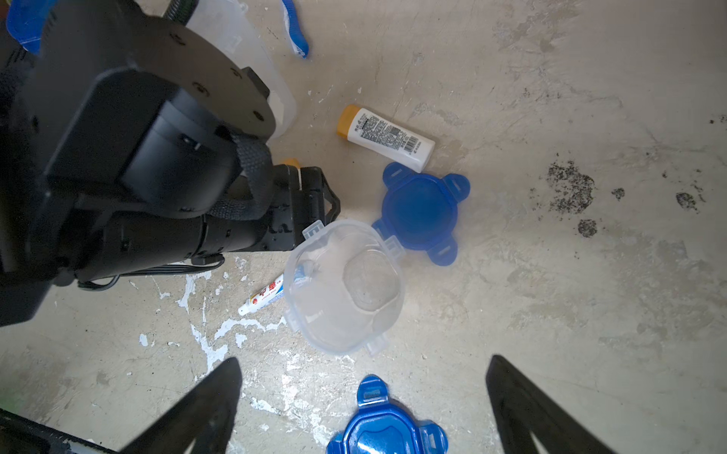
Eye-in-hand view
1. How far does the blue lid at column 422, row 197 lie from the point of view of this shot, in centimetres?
Estimated at 30.0 centimetres.
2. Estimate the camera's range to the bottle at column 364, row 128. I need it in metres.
I'd say 0.307 metres.
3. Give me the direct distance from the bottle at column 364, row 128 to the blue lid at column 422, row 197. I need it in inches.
Estimated: 4.1 inches.
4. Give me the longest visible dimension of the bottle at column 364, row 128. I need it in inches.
Somewhere around 4.7 inches.
